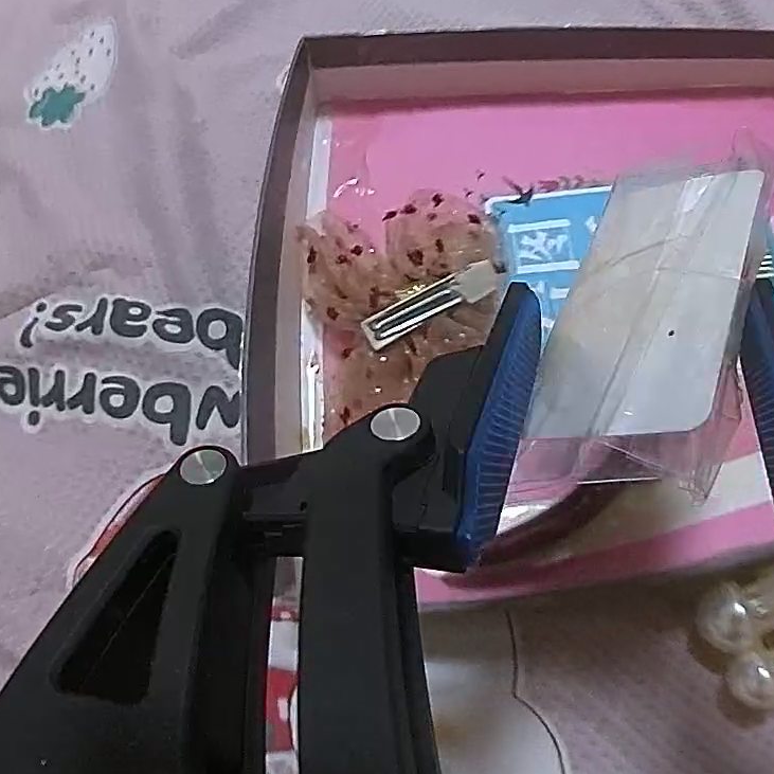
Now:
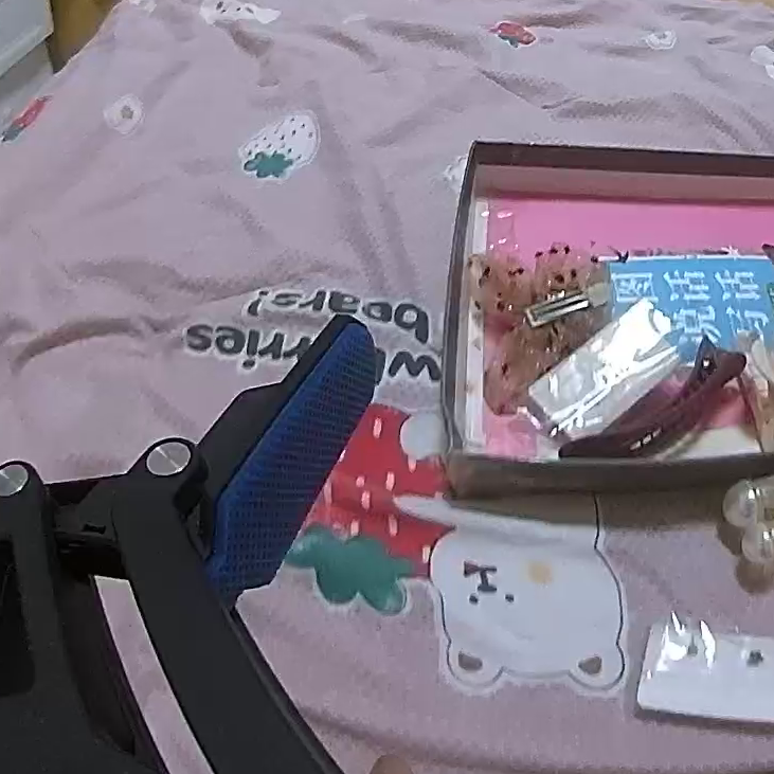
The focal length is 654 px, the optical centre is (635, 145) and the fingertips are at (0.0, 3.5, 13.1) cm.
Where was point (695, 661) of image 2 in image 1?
out of view
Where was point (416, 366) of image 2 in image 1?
[232, 410]
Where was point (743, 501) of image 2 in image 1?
[727, 616]
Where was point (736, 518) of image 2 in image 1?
[717, 638]
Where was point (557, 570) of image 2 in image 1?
[464, 727]
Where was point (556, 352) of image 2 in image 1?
[415, 383]
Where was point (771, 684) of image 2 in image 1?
out of view
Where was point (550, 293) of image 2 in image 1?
[401, 288]
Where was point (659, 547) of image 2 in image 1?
[606, 678]
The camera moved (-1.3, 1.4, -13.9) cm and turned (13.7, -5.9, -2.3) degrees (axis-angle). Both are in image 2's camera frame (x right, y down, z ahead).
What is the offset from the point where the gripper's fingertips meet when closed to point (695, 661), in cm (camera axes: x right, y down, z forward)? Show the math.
Same point in image 1: out of view, so can't triangulate
Estimated depth ≈ 19.5 cm
Right of the camera ≈ 2.3 cm
Down from the camera ≈ 20.1 cm
From the fingertips = (right, down, depth) − fingertips = (2.3, 20.1, 19.5) − (0.0, 3.5, 13.1) = (2.3, 16.6, 6.4) cm
Between the fingers? no
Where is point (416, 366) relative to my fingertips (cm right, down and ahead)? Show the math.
Same point in image 1: (232, 410)
Lens distortion: too large to triangulate
Estimated depth ≈ 30.5 cm
Right of the camera ≈ -11.1 cm
Down from the camera ≈ 11.2 cm
From the fingertips = (right, down, depth) − fingertips = (-11.1, 11.2, 30.5) − (0.0, 3.5, 13.1) = (-11.1, 7.7, 17.4) cm
Between the fingers? no
